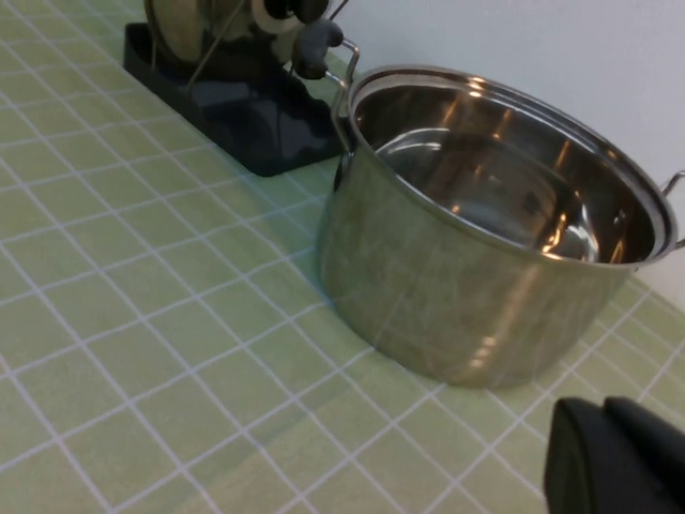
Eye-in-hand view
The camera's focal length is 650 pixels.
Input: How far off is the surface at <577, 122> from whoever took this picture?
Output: 49.9 centimeters
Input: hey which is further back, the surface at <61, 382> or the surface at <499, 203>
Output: The surface at <499, 203>
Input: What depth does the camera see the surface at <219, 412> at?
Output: 35.6 centimeters
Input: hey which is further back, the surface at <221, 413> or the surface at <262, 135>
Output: The surface at <262, 135>
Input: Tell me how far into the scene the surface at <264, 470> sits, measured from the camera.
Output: 34.0 centimeters
